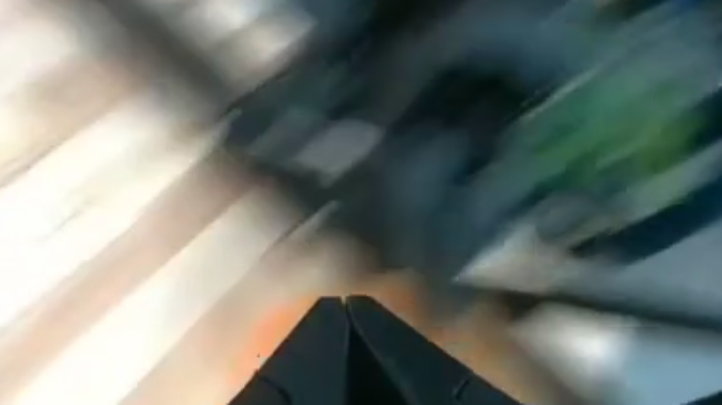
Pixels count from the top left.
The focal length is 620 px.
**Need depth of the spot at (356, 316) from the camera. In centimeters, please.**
9.7 cm

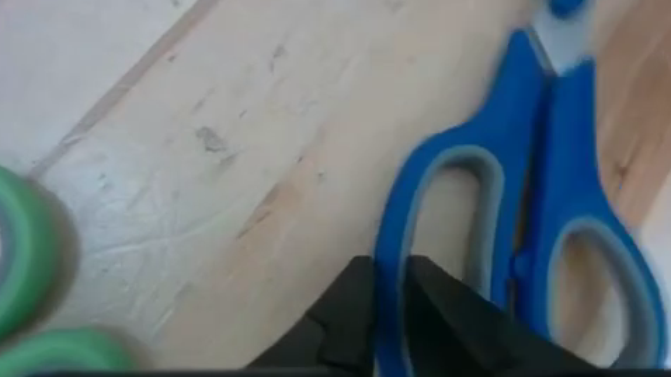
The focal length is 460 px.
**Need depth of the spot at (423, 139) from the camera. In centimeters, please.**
11.3 cm

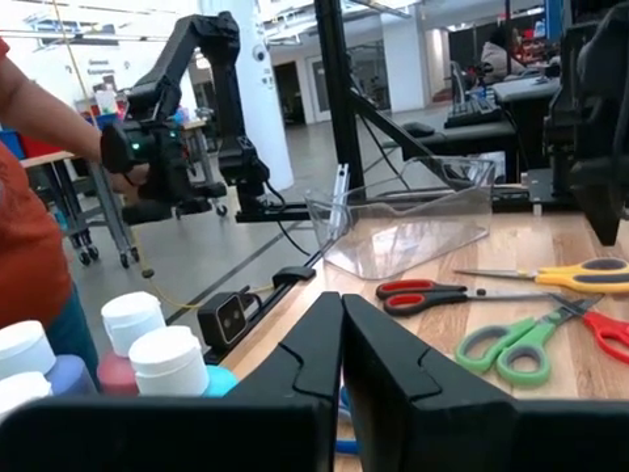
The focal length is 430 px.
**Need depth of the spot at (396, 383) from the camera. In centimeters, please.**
6.3 cm

